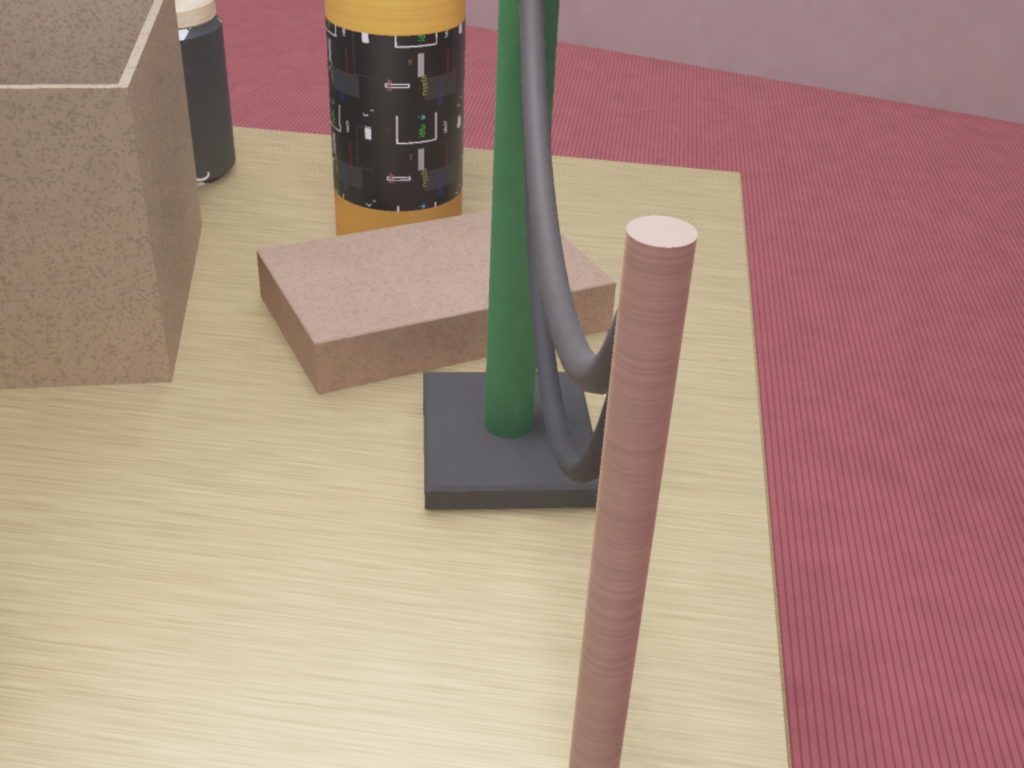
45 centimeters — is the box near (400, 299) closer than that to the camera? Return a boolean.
False
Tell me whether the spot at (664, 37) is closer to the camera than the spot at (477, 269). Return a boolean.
False
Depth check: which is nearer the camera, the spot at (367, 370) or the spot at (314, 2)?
The spot at (367, 370).
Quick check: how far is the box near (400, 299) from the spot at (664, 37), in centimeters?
314.2 centimeters.
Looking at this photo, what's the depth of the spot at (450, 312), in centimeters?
64.7 centimeters.
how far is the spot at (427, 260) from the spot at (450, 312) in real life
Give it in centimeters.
6.5 centimeters.
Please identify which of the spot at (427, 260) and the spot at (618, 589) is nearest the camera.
The spot at (618, 589).
